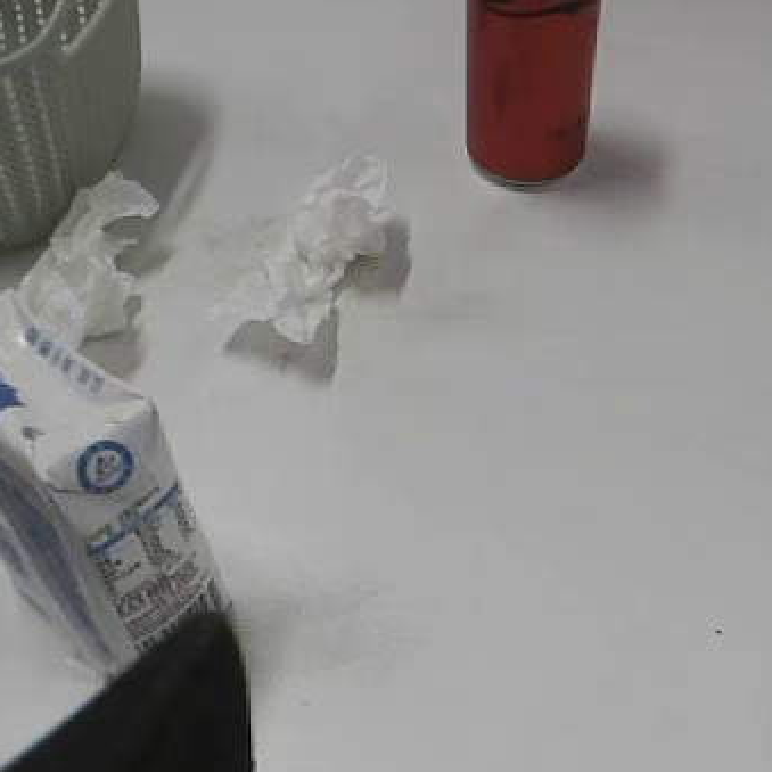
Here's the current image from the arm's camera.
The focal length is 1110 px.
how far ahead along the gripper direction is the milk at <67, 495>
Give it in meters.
0.125 m ahead.

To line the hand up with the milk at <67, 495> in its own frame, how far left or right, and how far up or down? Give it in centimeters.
Shift 10.1 cm to the left and 3.5 cm down.

